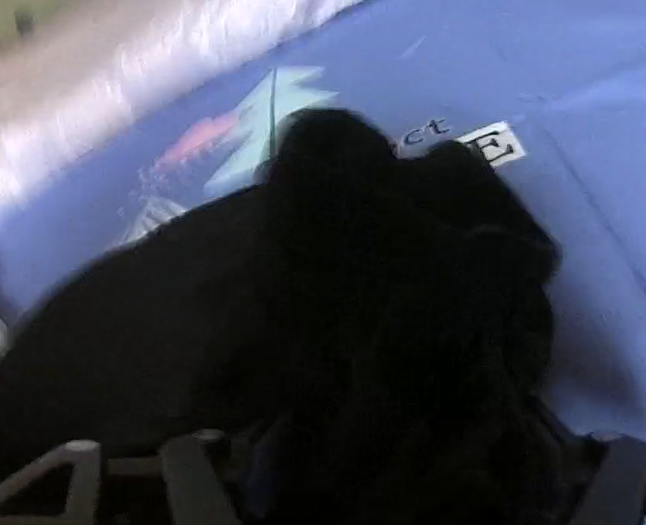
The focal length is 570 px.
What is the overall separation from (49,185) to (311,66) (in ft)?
1.24

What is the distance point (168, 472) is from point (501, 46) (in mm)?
362

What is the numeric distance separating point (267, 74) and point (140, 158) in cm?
14.6

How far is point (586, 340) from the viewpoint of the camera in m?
0.19

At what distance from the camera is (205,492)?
76mm

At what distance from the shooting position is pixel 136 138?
1.947 feet

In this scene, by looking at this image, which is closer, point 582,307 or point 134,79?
point 582,307

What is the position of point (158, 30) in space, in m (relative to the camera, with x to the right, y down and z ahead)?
(-0.194, -0.262, 0.607)

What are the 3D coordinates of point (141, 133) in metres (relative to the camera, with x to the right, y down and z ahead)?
(-0.198, -0.138, 0.594)

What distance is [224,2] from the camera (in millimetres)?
571

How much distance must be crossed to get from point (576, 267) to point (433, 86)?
19.2cm

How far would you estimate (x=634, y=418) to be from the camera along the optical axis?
16.2 centimetres

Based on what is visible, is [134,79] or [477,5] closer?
[477,5]

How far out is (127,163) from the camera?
0.55m

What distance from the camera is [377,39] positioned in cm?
46.2

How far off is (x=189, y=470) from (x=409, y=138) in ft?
0.92

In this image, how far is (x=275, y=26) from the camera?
571mm

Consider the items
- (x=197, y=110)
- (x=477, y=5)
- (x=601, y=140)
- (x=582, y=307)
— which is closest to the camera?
(x=582, y=307)

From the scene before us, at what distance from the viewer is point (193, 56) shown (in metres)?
0.59

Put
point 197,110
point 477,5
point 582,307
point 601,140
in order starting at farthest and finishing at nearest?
point 197,110, point 477,5, point 601,140, point 582,307

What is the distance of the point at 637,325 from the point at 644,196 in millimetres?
68

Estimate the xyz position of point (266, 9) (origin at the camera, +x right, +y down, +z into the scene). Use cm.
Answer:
(-6.5, -26.3, 56.4)
